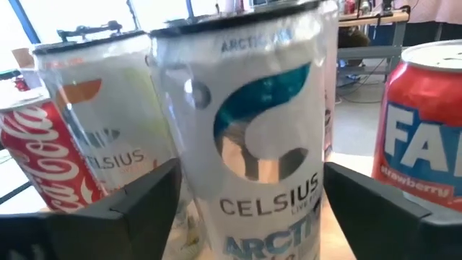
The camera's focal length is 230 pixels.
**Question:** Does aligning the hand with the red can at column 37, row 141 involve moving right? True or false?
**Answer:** False.

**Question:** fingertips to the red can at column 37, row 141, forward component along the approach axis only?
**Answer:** Approx. 43mm.

